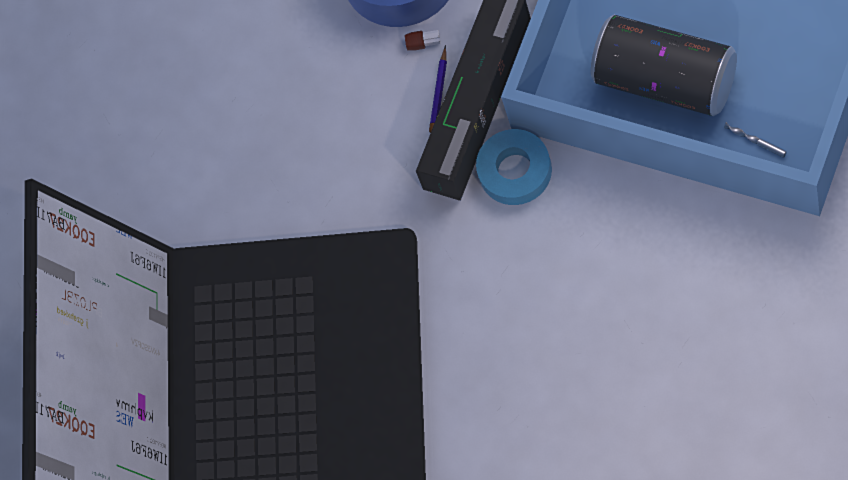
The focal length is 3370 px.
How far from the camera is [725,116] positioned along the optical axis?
10.201ft

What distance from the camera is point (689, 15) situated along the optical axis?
10.338 feet

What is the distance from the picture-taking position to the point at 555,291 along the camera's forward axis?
3.076 meters

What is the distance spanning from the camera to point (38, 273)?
9.656ft

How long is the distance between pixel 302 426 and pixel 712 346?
1.237 feet

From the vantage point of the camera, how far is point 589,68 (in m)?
3.147

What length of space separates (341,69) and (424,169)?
0.161 m

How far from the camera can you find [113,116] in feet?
10.516

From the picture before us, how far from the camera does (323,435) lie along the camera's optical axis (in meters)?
3.047

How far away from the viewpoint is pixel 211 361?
10.132 feet

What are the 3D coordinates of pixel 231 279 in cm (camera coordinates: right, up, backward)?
(-17.8, -3.6, -311.4)

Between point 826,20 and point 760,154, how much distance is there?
14.6 centimetres

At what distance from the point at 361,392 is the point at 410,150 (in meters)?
0.244

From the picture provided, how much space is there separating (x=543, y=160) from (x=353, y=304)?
21.9 centimetres

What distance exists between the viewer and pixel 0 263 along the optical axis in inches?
124.72

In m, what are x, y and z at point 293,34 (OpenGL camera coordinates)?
(-0.124, 0.195, -3.208)

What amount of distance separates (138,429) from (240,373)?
116 mm

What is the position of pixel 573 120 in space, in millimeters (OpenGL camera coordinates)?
(136, 108, -3061)
